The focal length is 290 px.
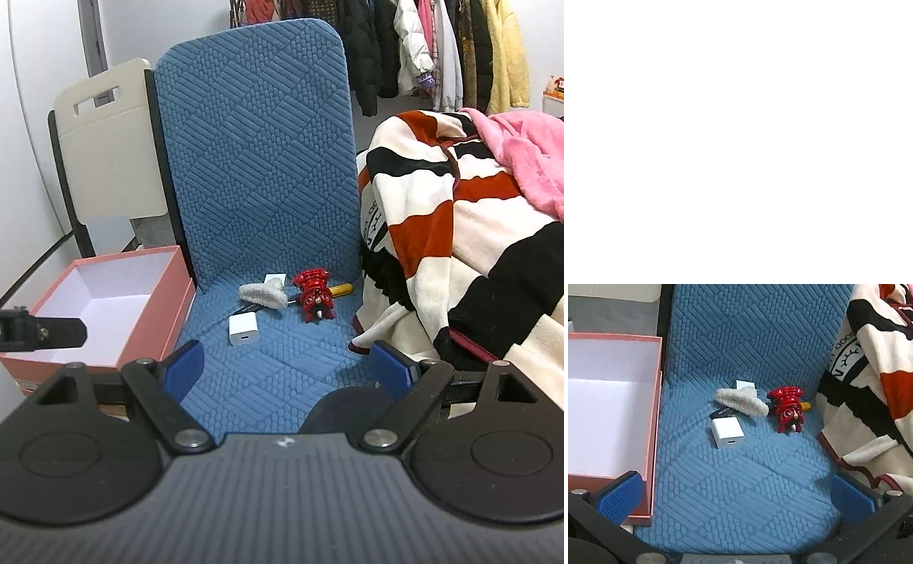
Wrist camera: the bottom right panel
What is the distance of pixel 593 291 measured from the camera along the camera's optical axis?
0.490 meters

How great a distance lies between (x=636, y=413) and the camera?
1.779ft

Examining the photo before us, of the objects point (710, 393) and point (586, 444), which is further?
point (710, 393)

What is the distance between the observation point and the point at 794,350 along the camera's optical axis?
604 millimetres

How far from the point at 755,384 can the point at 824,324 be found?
20.9 cm

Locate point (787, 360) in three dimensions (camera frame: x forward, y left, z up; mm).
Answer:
(619, -102, 137)

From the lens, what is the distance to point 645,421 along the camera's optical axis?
1.753 ft

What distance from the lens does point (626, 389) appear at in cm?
58.2

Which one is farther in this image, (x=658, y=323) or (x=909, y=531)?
(x=658, y=323)

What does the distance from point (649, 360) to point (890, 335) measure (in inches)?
19.59

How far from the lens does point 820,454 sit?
56.7 centimetres

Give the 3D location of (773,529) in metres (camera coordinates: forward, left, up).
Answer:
(0.431, -0.052, -0.164)

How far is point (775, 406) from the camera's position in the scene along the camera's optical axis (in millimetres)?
614

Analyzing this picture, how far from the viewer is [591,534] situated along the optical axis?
0.069 meters

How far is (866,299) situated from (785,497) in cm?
45.9

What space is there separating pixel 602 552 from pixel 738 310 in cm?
54.0

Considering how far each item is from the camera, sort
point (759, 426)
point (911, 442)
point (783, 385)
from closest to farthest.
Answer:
point (911, 442) → point (759, 426) → point (783, 385)

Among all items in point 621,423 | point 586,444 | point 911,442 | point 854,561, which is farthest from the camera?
point 621,423

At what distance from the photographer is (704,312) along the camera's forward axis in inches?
20.90

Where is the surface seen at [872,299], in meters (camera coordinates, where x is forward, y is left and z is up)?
(0.578, -0.305, 0.284)

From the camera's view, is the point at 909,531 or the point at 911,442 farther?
the point at 911,442

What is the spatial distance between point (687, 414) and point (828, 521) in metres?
0.334

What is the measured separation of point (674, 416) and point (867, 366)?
0.404 meters
